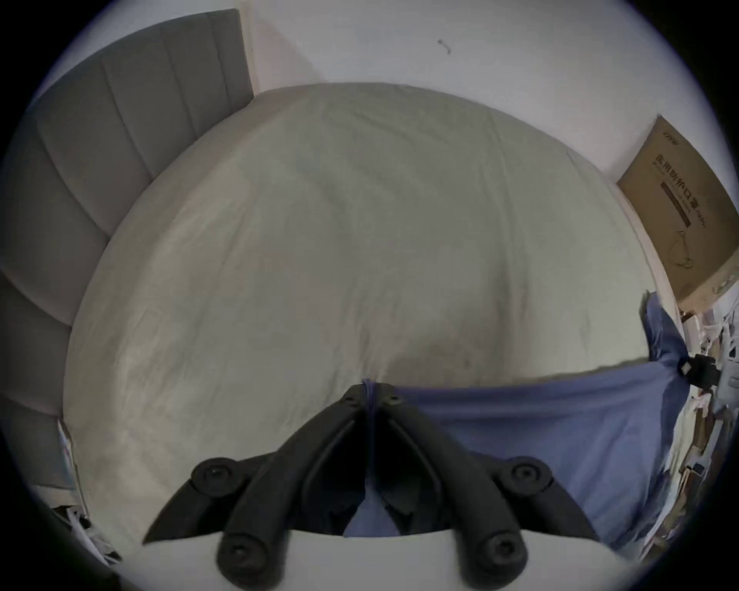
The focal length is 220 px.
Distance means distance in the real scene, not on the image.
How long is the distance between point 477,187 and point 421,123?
19.2cm

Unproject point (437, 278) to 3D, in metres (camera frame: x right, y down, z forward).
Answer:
(0.052, -0.014, 0.161)

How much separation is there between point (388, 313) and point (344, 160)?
193mm

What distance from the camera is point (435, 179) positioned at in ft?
0.707

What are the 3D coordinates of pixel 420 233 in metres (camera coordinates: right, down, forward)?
(0.043, -0.054, 0.179)

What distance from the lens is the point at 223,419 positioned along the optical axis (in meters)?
0.110

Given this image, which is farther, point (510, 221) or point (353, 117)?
point (353, 117)

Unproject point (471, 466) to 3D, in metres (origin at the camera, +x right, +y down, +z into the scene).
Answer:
(0.030, 0.050, 0.047)

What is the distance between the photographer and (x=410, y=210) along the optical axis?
0.625ft

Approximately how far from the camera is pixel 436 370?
132 millimetres

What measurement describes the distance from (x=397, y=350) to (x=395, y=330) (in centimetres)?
1.4

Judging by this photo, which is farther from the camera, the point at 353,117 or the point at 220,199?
the point at 353,117

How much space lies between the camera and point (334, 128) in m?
0.270

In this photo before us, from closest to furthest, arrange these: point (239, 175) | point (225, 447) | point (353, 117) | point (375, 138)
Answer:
point (225, 447), point (239, 175), point (375, 138), point (353, 117)

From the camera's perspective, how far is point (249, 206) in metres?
0.189

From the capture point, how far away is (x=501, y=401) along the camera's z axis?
126 mm

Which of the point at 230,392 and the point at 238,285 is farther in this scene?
the point at 238,285

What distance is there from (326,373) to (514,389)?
0.134 meters

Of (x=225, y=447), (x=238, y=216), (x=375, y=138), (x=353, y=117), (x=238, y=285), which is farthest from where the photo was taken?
(x=353, y=117)

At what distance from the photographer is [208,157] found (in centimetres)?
25.1

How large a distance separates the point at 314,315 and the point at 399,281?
6.5 cm

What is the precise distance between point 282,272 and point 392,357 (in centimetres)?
10.1

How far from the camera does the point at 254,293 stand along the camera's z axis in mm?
149
